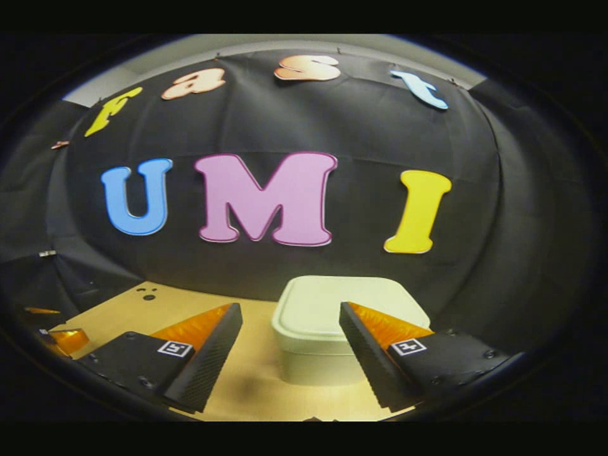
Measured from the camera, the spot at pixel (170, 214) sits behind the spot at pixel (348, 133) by 8.2 cm.
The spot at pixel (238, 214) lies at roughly 51.8 cm from the camera.
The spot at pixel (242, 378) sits 32.5 cm from the camera.
